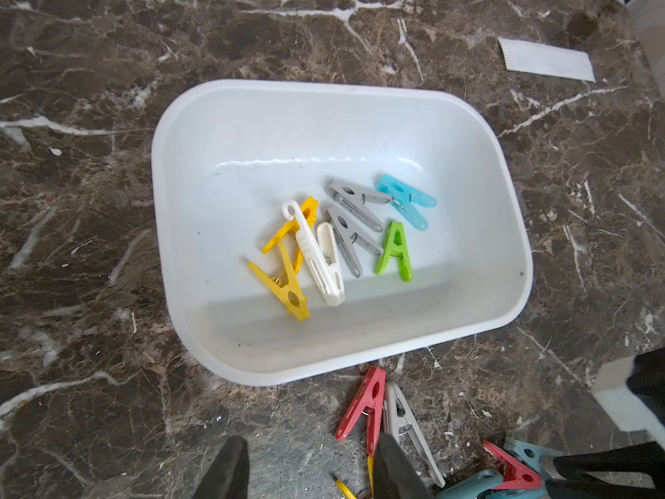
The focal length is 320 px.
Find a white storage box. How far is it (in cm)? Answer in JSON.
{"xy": [164, 186], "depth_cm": 16.3}
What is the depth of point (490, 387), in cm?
27.6
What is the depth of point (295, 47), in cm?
28.5
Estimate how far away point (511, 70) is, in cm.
37.0
